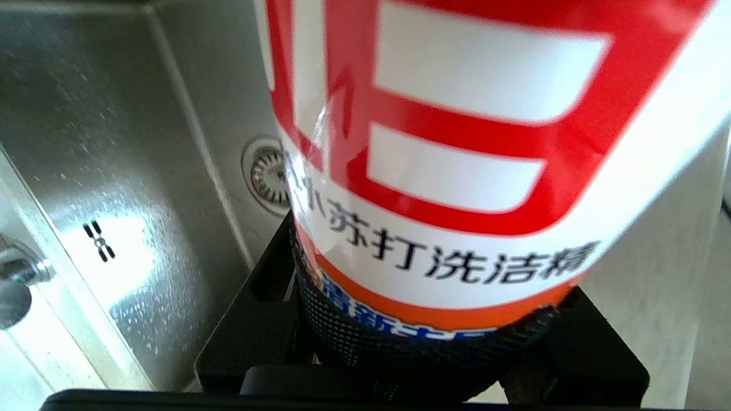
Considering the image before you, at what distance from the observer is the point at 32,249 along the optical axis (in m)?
0.374

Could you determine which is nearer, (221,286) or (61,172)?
(61,172)

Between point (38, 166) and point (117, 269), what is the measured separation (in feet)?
0.445

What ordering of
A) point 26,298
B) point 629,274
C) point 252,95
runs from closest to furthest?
point 629,274
point 26,298
point 252,95

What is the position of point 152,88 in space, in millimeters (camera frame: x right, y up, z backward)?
(-270, 155, -468)

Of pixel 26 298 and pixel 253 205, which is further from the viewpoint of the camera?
pixel 253 205

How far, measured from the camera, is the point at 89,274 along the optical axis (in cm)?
41.0

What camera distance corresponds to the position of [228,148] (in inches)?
19.97

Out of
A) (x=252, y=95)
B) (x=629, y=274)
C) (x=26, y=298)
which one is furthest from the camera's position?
(x=252, y=95)

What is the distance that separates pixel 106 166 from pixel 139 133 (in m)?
0.057

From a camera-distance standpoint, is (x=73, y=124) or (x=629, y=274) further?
(x=73, y=124)

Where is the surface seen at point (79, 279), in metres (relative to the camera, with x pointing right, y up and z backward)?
(-0.312, -0.075, -0.402)

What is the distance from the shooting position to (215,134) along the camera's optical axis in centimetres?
50.5

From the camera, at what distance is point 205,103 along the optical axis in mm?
489

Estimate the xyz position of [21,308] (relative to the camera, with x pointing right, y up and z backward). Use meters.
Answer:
(-0.311, -0.088, -0.334)

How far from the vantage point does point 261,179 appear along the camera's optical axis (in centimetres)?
50.6

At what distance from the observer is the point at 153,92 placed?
0.470m

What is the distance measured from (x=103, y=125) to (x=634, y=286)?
1.663 feet

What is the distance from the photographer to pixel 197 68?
47.1cm

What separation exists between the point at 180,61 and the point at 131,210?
20.0 centimetres

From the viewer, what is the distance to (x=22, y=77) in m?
0.359

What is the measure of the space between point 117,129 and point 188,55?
0.413 feet

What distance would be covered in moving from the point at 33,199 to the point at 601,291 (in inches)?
18.99
